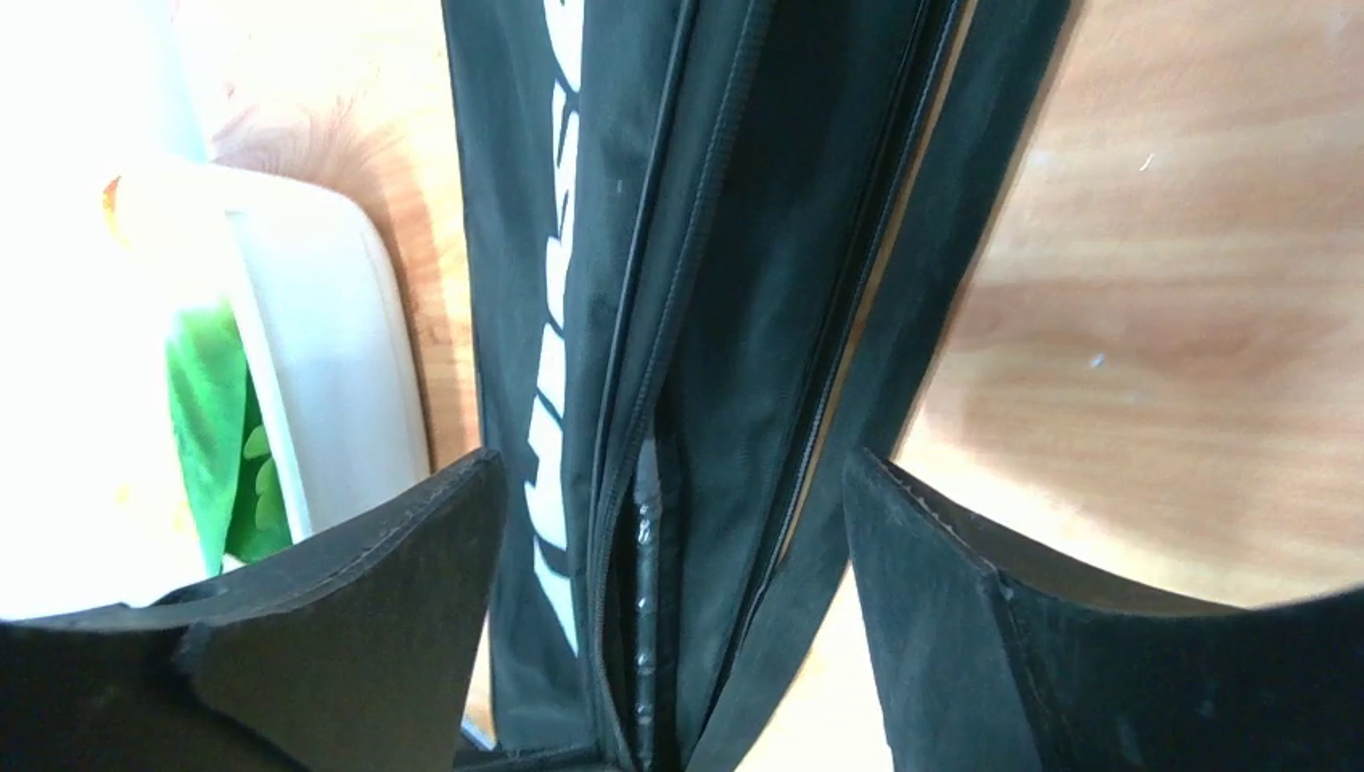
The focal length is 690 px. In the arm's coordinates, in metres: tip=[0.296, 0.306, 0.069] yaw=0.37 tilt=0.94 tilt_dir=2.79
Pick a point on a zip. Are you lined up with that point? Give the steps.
Zip: pixel (906, 132)
Spot straight below the gripper: (798, 404)
Offset right in the picture ≈ 0.026 m
Offset up in the picture ≈ 0.067 m
Picture right, in the arm's axes = (cos(yaw), sin(yaw)) = (cos(0.37), sin(0.37)) = (0.932, 0.362)
Picture up, in the arm's axes = (-sin(yaw), cos(yaw)) = (-0.362, 0.932)
Move = offset right × picture right + offset up × picture up = 0.026 × (0.932, 0.362) + 0.067 × (-0.362, 0.932) = (0.000, 0.072) m
Goal = tip + move = (0.296, 0.306) + (0.000, 0.072) = (0.296, 0.378) m
Length of the move = √(0.000² + 0.072²) = 0.072 m
Lined up (within 0.02 m)? 0.072 ≥ 0.02, so no
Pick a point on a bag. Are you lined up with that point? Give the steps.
Bag: pixel (755, 201)
Spot straight below the gripper: (798, 404)
Offset right in the picture ≈ -0.010 m
Offset up in the picture ≈ 0.052 m
Picture right, in the arm's axes = (cos(yaw), sin(yaw)) = (cos(0.37), sin(0.37)) = (0.932, 0.362)
Picture up, in the arm's axes = (-sin(yaw), cos(yaw)) = (-0.362, 0.932)
Move = offset right × picture right + offset up × picture up = -0.010 × (0.932, 0.362) + 0.052 × (-0.362, 0.932) = (-0.028, 0.045) m
Goal = tip + move = (0.296, 0.306) + (-0.028, 0.045) = (0.268, 0.351) m
Length of the move = √((-0.028)² + 0.045²) = 0.053 m
Lined up (within 0.02 m)? 0.053 ≥ 0.02, so no
